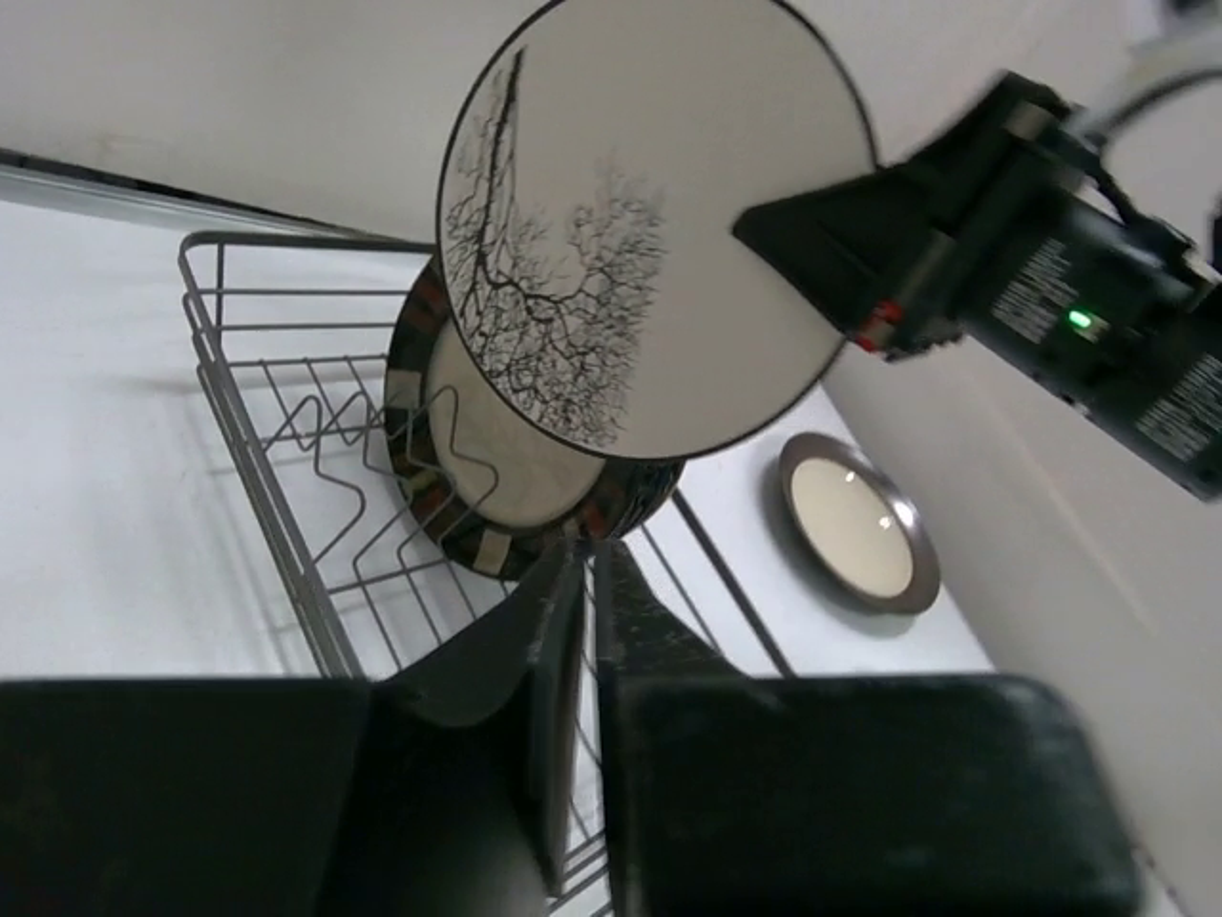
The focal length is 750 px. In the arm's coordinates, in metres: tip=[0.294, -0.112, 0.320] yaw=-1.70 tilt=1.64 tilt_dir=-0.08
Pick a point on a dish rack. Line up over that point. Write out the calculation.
Dish rack: at (294, 373)
Going straight down, the gripper lands at: (258, 903)
Gap right in the picture ~ -0.080 m, after correcting for the viewing angle (in raw pixels, the point is right of the landing spot)
Gap up in the picture ~ 0.324 m
Picture right, in the arm's axes = (cos(yaw), sin(yaw)) = (cos(-1.70), sin(-1.70)) = (-0.129, -0.992)
Picture up, in the arm's axes = (-sin(yaw), cos(yaw)) = (0.992, -0.129)
Move = gap right * picture right + gap up * picture up = -0.080 * (-0.129, -0.992) + 0.324 * (0.992, -0.129) = (0.332, 0.038) m
New position = tip + move = (0.294, -0.112) + (0.332, 0.038) = (0.626, -0.074) m
Length of the move = sqrt(0.332**2 + 0.038**2) = 0.334 m
Lined up before the move (within 0.02 m)? 0.334 >= 0.02, so no
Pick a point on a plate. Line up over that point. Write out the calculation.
Plate: at (625, 125)
Going straight down, the gripper lands at: (258, 903)
Gap right in the picture ~ 0.014 m
Gap up in the picture ~ 0.246 m
Picture right, in the arm's axes = (cos(yaw), sin(yaw)) = (cos(-1.70), sin(-1.70)) = (-0.129, -0.992)
Picture up, in the arm's axes = (-sin(yaw), cos(yaw)) = (0.992, -0.129)
Move = gap right * picture right + gap up * picture up = 0.014 * (-0.129, -0.992) + 0.246 * (0.992, -0.129) = (0.242, -0.046) m
New position = tip + move = (0.294, -0.112) + (0.242, -0.046) = (0.536, -0.158) m
Length of the move = sqrt(0.242**2 + (-0.046)**2) = 0.246 m
Lined up before the move (within 0.02 m)? 0.246 >= 0.02, so no
